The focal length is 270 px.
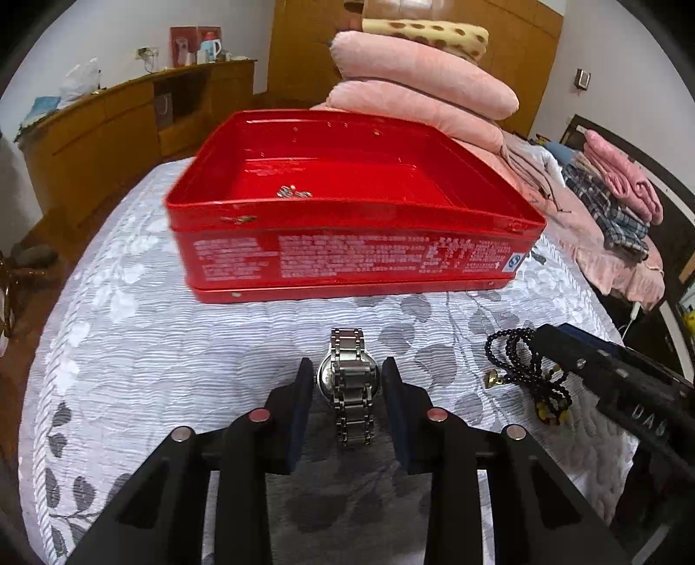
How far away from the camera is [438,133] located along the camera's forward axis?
0.28 m

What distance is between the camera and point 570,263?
25.9cm

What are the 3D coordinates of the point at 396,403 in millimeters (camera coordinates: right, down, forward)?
(17, 38, 87)

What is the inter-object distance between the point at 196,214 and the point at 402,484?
155 millimetres

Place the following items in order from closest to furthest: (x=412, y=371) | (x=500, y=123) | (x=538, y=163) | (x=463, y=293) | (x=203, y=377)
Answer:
1. (x=203, y=377)
2. (x=412, y=371)
3. (x=463, y=293)
4. (x=538, y=163)
5. (x=500, y=123)

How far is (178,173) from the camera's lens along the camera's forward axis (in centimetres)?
25.4

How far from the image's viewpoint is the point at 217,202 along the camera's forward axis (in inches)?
4.00

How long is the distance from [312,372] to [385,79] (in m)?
0.92

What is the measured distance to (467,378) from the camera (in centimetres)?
14.1

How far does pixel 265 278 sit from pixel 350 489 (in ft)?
0.38

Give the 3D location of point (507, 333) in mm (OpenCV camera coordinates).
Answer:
(110, 26, 160)

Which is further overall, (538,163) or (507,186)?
(538,163)

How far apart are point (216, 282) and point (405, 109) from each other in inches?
33.48

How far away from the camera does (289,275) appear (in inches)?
5.64

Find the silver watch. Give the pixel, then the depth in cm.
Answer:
(349,383), 10.5 cm

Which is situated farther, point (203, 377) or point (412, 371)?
point (412, 371)

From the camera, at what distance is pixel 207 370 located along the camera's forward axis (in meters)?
0.12

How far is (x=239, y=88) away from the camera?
1727 millimetres

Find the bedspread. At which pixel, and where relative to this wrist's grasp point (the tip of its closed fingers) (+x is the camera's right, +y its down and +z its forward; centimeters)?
(152, 347), offset (-11.2, -0.5, -0.9)
